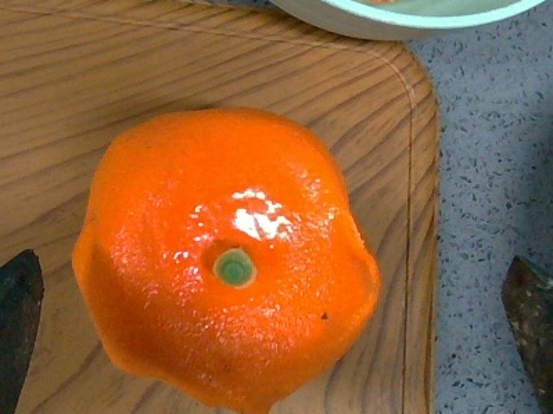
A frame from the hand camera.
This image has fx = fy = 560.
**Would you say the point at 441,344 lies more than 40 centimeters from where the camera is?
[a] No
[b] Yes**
[a]

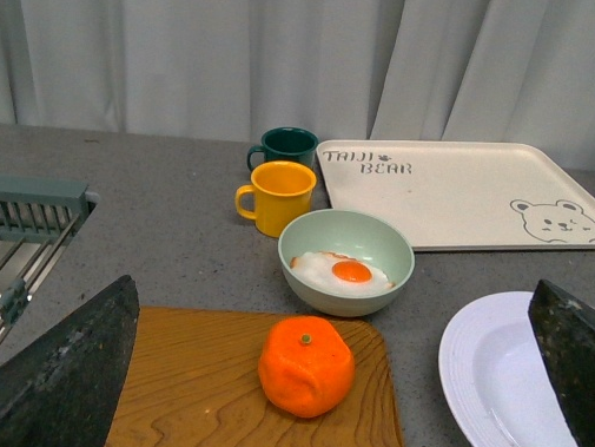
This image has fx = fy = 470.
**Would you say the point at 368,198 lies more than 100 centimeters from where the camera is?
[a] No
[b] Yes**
[a]

